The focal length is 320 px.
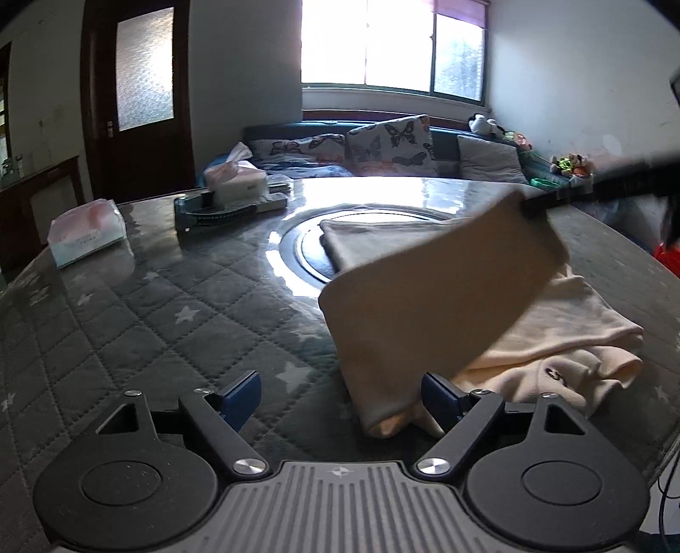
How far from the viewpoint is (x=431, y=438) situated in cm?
16.1

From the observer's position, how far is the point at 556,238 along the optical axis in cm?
17.8

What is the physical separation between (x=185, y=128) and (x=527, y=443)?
236.3 centimetres

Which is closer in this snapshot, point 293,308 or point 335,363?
point 335,363

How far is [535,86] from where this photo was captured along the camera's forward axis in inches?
78.53

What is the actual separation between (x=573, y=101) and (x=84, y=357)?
305.2 cm

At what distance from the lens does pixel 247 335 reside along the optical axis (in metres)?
0.231

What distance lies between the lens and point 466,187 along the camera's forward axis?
649mm

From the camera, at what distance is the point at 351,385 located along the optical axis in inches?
6.96

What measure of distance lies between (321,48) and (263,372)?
302.0 cm

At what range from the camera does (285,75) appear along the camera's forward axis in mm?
1734

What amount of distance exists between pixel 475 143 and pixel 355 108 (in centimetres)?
108.8

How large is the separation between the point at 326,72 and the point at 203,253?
2.805m

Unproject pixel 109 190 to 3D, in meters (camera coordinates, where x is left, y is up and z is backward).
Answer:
(1.840, 0.862, -1.876)

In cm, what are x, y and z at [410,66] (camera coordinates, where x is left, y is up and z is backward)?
(-66.9, 228.8, -242.4)

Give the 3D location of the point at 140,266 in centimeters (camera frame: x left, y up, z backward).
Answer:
(24.0, 4.0, -31.9)

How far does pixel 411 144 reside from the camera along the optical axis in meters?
1.942

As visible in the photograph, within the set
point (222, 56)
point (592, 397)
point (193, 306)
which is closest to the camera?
point (592, 397)

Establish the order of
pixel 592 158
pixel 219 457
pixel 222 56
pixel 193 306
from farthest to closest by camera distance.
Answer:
1. pixel 592 158
2. pixel 222 56
3. pixel 193 306
4. pixel 219 457

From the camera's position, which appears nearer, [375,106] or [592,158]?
[592,158]

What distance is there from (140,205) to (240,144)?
0.241 meters

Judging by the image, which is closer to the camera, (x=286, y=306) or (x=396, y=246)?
(x=286, y=306)

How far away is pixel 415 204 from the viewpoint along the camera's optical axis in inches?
20.09
